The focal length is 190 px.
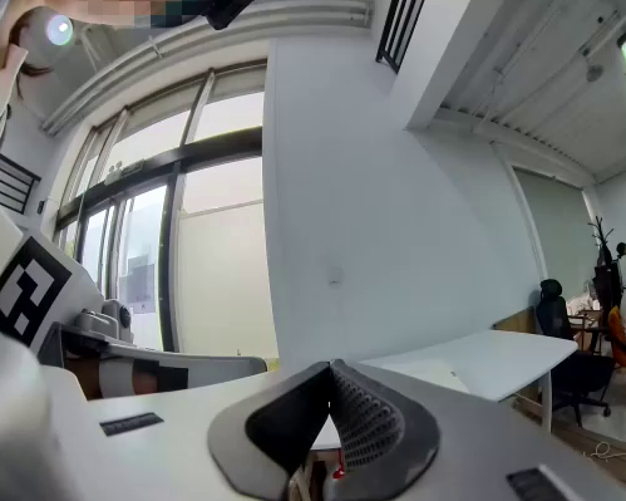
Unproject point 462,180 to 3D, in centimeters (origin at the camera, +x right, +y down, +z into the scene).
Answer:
(117.8, -59.1, 121.9)

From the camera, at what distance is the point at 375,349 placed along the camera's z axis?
928 millimetres

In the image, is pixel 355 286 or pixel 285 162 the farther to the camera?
pixel 285 162

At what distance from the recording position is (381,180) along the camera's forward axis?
1199 millimetres

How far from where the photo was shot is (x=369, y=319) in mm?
976

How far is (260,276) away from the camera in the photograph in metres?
1.353

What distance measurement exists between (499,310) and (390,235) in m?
1.009

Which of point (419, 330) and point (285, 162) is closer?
point (419, 330)

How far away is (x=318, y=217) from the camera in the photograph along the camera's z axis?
1.134 meters

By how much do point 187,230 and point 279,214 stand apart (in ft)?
3.113

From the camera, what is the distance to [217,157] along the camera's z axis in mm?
1635

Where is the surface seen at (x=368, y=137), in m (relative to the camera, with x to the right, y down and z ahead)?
(0.401, -0.865, 1.298)

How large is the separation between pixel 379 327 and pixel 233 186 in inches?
62.74

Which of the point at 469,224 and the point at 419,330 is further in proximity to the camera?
the point at 469,224

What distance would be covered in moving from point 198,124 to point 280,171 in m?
1.426

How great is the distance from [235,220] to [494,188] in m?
2.259

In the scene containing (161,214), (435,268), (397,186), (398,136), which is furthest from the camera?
(161,214)

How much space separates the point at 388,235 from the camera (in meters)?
1.098

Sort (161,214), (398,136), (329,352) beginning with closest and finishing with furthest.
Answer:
(329,352)
(398,136)
(161,214)

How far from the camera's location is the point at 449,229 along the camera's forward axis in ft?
3.634

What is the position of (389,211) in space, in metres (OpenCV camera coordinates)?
(0.483, -0.254, 1.140)

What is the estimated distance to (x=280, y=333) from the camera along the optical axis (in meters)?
0.954

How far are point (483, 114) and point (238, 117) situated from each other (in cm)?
250.1
